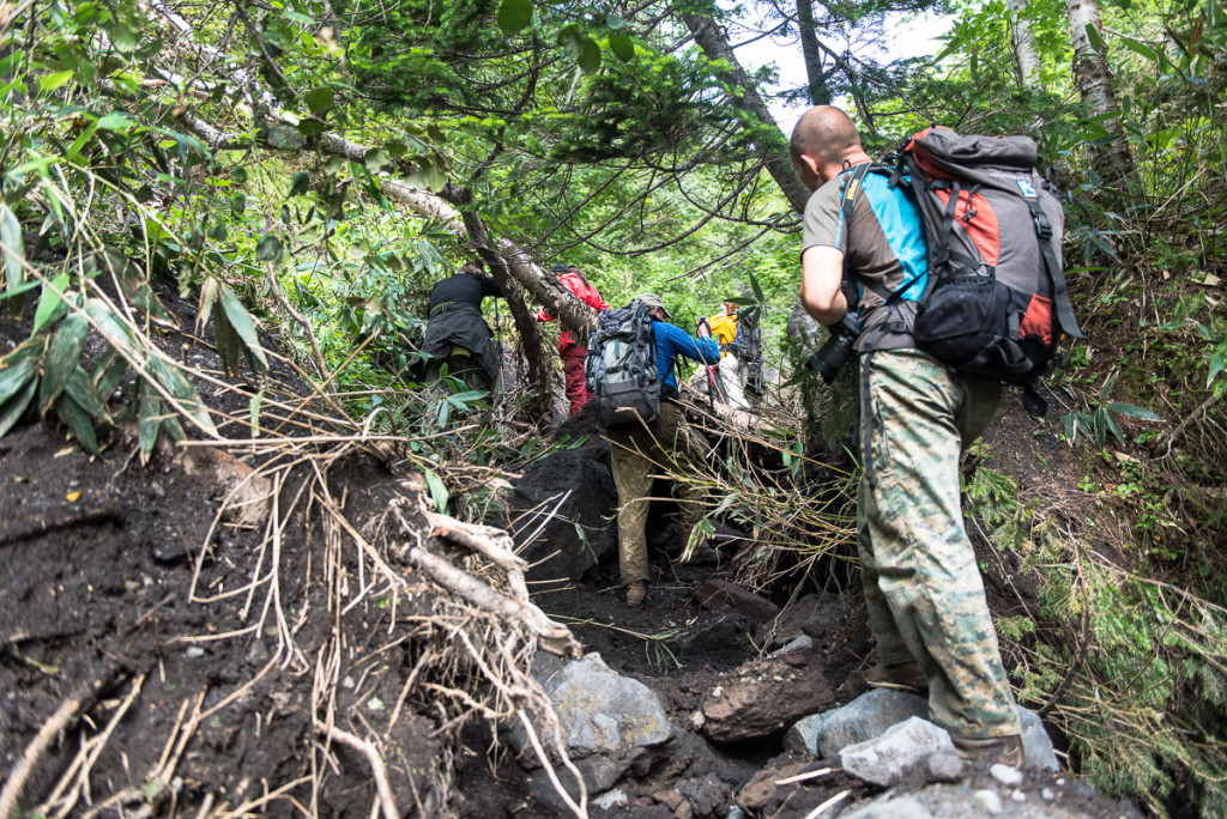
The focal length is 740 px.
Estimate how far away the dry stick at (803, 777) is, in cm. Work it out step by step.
Endpoints: (773, 785), (841, 768)
Actual span ≈ 24.3 cm
Span in the image = √((841 − 773)² + (785 − 768)²) = 70 px
Depth = focal length × actual span / span in the image = 740 × 24.3 / 70 = 256.9 cm
